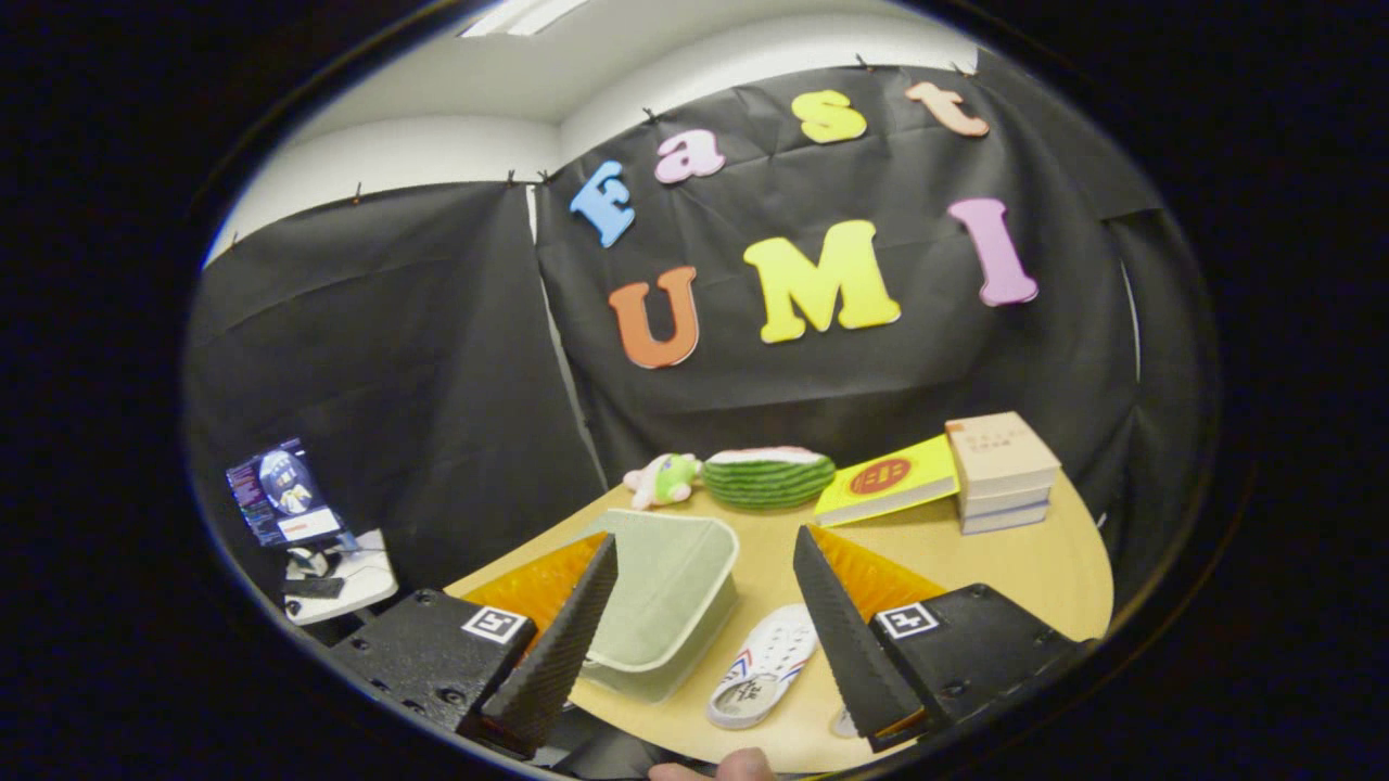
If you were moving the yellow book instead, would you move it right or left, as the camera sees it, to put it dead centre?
Left.
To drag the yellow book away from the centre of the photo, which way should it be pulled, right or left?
Right.
